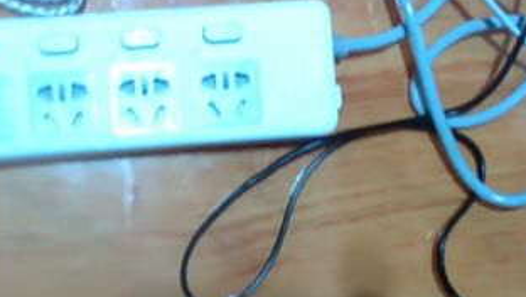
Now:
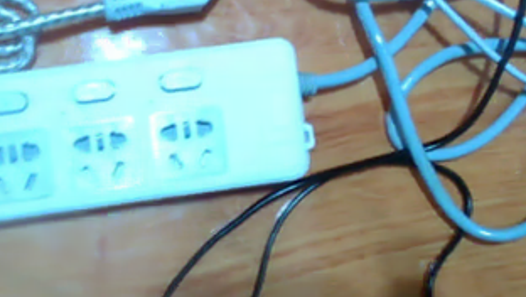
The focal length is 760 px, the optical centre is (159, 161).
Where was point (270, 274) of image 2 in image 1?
[293, 226]
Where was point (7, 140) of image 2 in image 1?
[57, 79]
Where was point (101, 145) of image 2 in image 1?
[145, 90]
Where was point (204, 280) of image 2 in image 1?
[232, 227]
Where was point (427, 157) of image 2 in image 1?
[447, 123]
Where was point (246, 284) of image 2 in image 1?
[270, 233]
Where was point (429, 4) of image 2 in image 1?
out of view
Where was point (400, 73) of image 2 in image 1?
[426, 42]
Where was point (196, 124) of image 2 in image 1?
[234, 75]
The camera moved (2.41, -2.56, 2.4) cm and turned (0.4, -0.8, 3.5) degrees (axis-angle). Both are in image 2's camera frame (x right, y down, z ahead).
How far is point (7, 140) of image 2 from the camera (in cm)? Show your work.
Match in image 1: (57, 79)
Lens distortion: small
With the camera's turn undone = (57, 79) rotated by (-0.4, 0.8, -3.5) degrees = (63, 91)
Parallax in x = 63 − 7 = 56 px
Pixels from centre = 63 − 159 = -96 px
Depth = (focal length × move right − pixels from centre × move ahead) / parallax = (760 × 2.41 − (-96) × 2.4) / 56 = (1831.6 − (-230.4)) / 56 = 2062 / 56 = 36.8 cm
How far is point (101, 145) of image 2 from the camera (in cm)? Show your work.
Match in image 1: (145, 90)
Lens distortion: small
With the camera's turn undone = (145, 90) rotated by (-0.4, 0.8, -3.5) degrees = (151, 96)
Parallax in x = 151 − 101 = 50 px
Pixels from centre = 151 − 159 = -8 px
Depth = (focal length × move right − pixels from centre × move ahead) / parallax = (760 × 2.41 − (-8) × 2.4) / 50 = (1831.6 − (-19.2)) / 50 = 1850.8 / 50 = 37.0 cm
